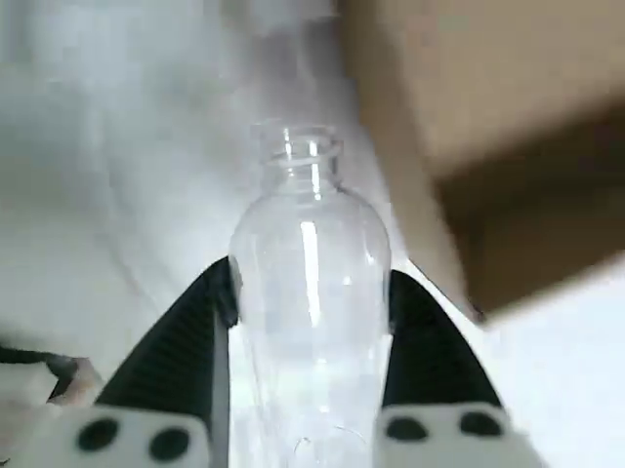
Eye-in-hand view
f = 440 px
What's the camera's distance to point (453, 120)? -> 6.6 inches
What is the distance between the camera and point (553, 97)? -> 6.9 inches
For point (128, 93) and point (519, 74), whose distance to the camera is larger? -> point (519, 74)
